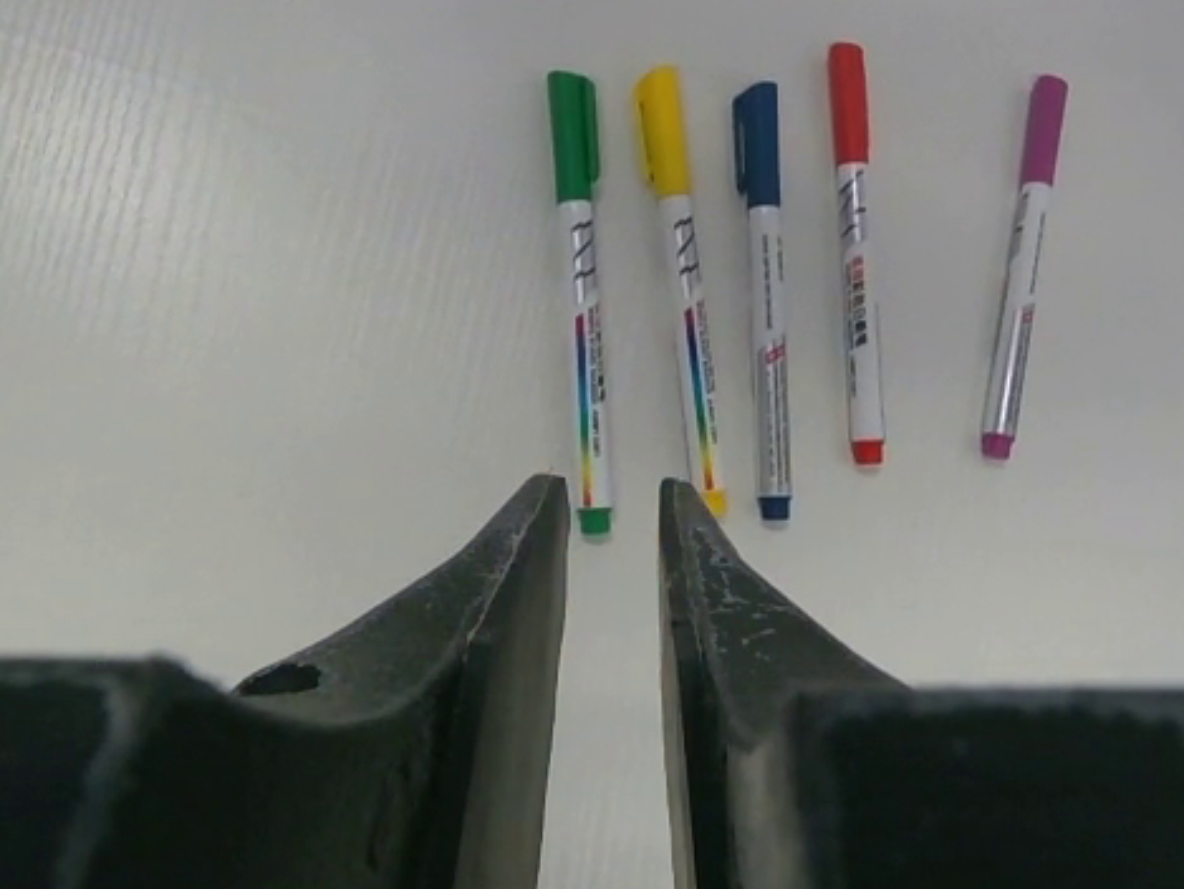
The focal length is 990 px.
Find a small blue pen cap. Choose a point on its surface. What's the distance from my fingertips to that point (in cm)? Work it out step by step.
Where the fingertips would meet: pixel (661, 508), depth ≈ 14.9 cm
Small blue pen cap: pixel (761, 99), depth ≈ 32.2 cm
Ahead = object depth − fingertip depth = 32.2 − 14.9 = 17.3 cm
Right of the fingertips ≈ 3.4 cm
Down from the fingertips ≈ -11.1 cm
Distance = √(ahead² + right² + down²) = √(17.3² + 3.4² + (-11.1)²) = 20.8 cm
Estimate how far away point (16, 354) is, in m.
0.257
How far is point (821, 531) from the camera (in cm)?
32.2
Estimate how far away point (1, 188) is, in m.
0.260
